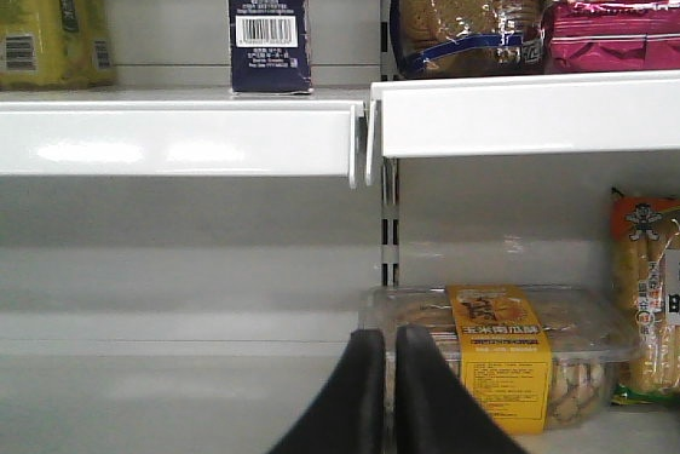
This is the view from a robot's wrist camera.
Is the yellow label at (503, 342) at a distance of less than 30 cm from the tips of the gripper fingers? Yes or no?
no
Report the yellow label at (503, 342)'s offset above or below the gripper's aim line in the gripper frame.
down: 19.8 cm
